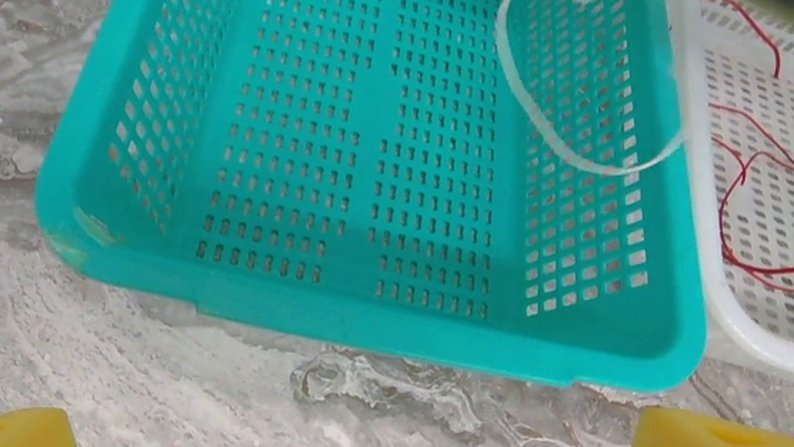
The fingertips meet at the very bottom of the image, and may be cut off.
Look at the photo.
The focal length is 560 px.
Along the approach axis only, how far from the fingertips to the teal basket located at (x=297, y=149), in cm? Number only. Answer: 25.0
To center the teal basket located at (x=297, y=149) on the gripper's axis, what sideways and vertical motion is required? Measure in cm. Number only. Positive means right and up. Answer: -3.2, -2.8
